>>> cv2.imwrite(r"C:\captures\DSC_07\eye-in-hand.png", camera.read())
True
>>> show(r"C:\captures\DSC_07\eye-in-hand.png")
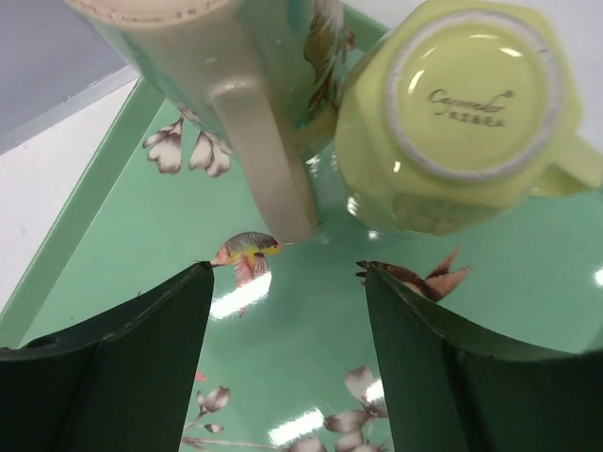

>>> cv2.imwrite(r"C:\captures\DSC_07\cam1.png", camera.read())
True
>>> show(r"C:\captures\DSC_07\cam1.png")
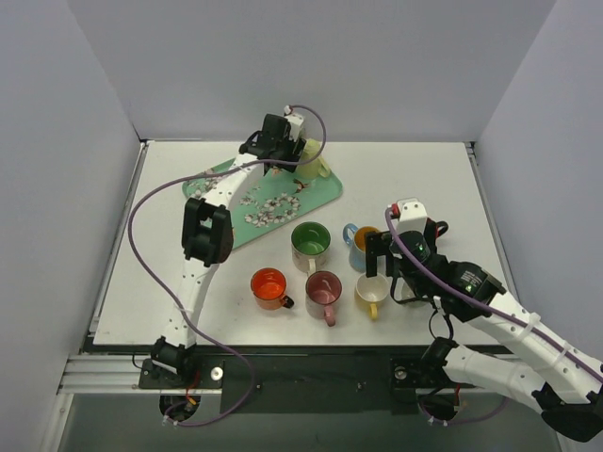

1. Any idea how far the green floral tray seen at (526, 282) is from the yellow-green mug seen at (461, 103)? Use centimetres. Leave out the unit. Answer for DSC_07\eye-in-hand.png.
14.6
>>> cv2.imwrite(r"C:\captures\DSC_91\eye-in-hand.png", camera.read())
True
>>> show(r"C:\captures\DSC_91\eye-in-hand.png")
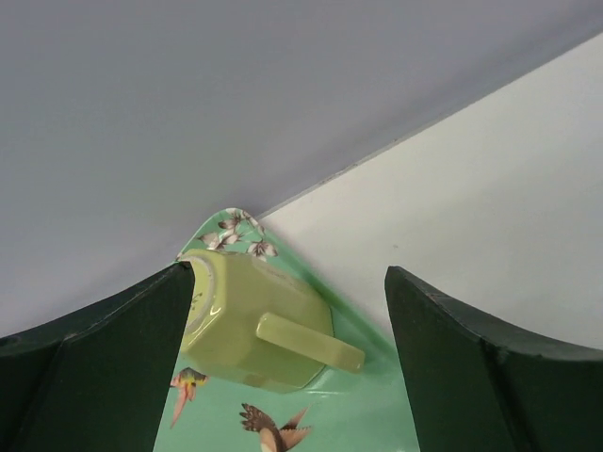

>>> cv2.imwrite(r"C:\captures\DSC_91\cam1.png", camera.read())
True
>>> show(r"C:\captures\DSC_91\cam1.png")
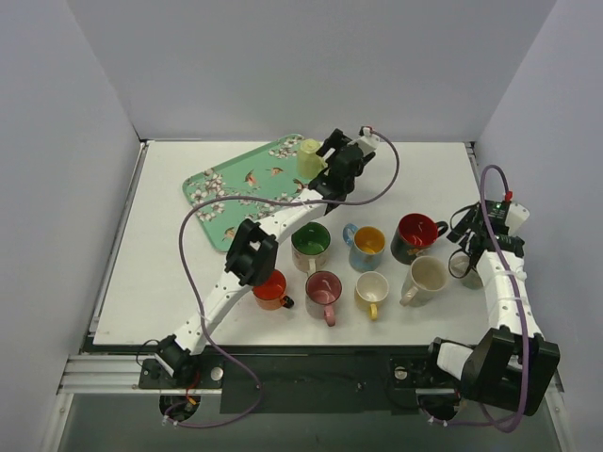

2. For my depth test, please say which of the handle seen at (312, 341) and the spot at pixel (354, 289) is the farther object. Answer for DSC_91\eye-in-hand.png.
spot at pixel (354, 289)
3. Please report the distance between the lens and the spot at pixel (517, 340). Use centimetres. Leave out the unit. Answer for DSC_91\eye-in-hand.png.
7.5
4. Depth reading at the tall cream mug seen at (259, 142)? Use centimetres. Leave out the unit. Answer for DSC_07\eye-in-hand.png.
12.7
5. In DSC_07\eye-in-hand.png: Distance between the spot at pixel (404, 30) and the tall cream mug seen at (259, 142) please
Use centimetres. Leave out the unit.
5.6
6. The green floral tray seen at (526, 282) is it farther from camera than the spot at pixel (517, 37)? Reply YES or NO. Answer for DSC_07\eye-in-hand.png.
YES.
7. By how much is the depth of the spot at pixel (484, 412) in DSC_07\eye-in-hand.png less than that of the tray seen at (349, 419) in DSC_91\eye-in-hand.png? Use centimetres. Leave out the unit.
18.4
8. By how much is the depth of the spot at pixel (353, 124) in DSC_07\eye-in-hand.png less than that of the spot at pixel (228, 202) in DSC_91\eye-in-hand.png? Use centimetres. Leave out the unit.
26.0
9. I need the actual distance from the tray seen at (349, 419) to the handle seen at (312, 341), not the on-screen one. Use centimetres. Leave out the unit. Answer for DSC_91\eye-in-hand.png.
7.4
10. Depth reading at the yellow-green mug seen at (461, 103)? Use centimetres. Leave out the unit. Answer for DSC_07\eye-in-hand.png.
10.3
